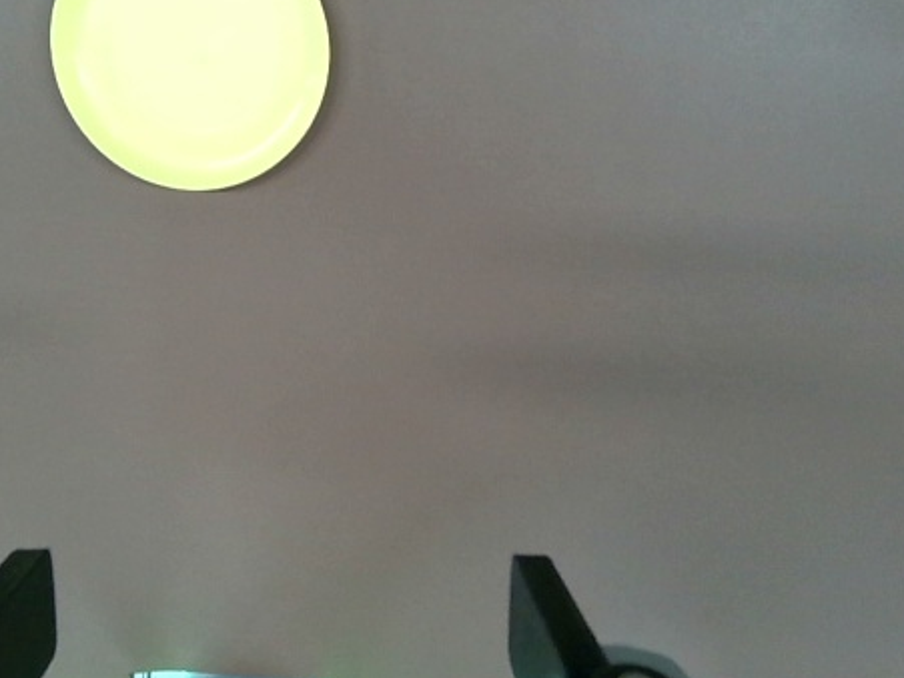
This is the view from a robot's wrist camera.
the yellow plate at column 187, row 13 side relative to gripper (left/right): Left.
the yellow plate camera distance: 20.6 inches.
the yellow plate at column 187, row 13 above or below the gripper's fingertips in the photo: Above.
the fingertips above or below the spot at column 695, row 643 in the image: Above.
